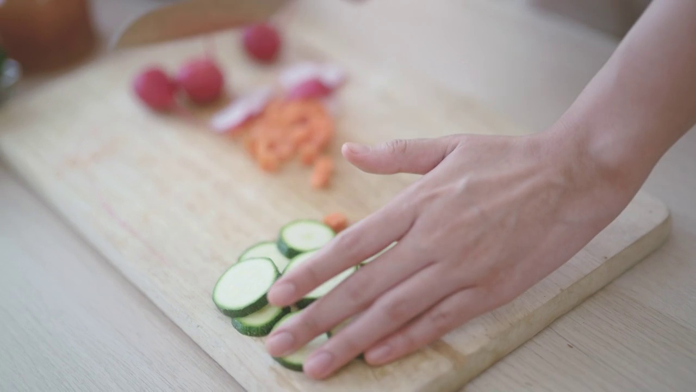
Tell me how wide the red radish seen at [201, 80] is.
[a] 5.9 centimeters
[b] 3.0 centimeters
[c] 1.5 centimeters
[b]
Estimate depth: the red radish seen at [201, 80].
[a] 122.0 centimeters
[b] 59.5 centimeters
[b]
